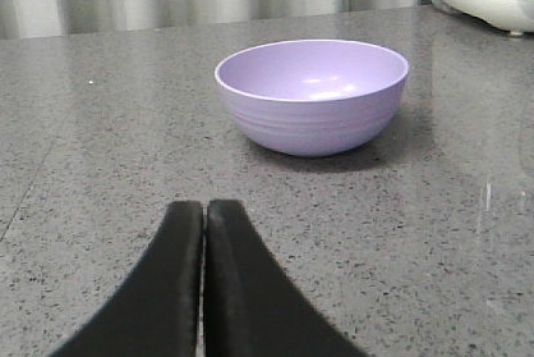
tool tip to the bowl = 0.281 m
